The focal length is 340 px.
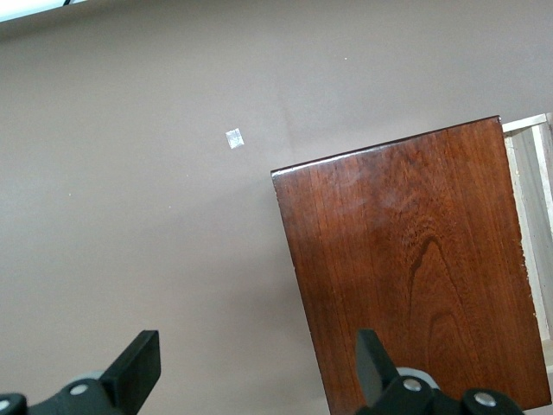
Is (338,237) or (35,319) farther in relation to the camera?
(35,319)

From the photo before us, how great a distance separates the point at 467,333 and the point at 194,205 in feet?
1.47

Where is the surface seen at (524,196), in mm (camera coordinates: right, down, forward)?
(329, -20, 446)

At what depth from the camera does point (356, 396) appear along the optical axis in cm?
39.7

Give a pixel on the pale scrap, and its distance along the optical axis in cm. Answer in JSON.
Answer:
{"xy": [234, 137], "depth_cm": 57.9}

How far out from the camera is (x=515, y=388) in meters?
0.39

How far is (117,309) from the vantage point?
2.022 ft

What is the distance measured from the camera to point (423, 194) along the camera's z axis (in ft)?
1.21

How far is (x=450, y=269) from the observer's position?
14.85 inches

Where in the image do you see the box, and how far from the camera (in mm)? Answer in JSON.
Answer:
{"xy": [415, 259], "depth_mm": 378}

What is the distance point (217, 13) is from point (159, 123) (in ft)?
0.69

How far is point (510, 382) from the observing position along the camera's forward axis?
15.26 inches

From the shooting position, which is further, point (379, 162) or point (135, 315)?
point (135, 315)

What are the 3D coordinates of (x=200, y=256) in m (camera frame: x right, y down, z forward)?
(-0.142, 0.081, 0.601)

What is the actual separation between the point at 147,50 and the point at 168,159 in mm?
188

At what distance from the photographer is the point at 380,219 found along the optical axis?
375 millimetres

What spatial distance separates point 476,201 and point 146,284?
54.0cm

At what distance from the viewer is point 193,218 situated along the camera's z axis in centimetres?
59.5

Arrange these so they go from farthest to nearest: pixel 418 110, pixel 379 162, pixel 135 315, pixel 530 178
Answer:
1. pixel 135 315
2. pixel 418 110
3. pixel 530 178
4. pixel 379 162
